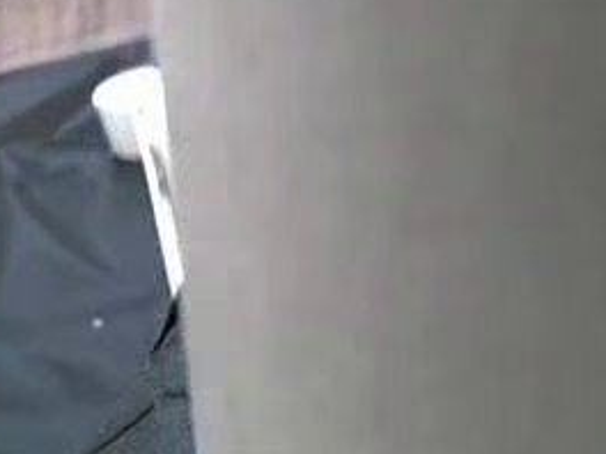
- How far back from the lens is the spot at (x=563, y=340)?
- 4.8 centimetres
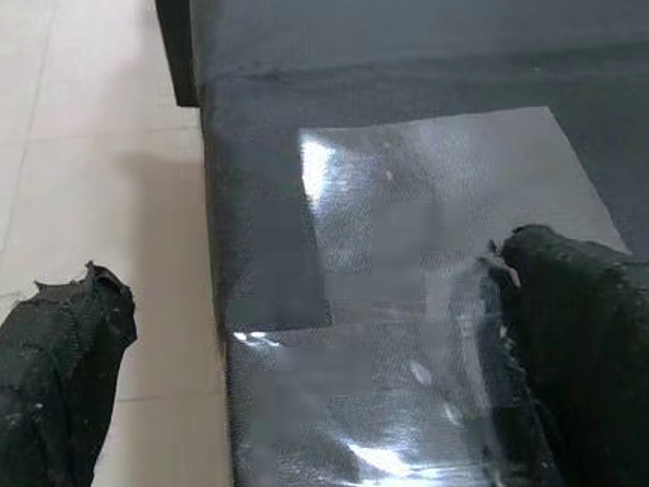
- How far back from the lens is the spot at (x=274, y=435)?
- 9.4 centimetres
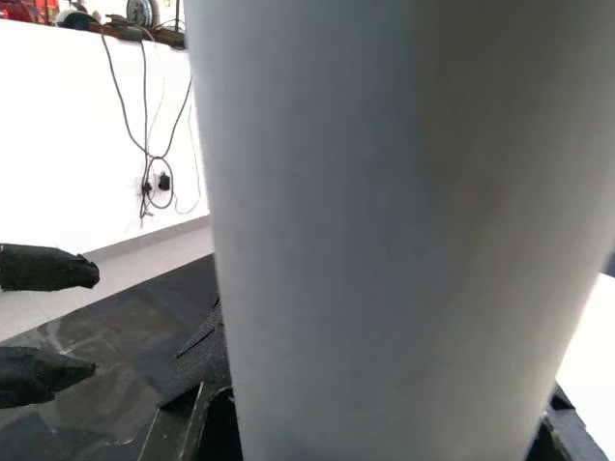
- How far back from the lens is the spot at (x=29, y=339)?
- 28.1 centimetres
